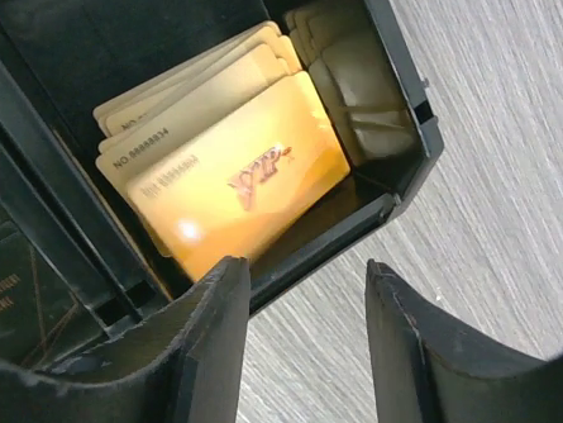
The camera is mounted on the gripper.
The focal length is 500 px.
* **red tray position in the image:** red tray not visible
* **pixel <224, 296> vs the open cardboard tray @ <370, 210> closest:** not in view
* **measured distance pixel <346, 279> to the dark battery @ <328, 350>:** not in the image
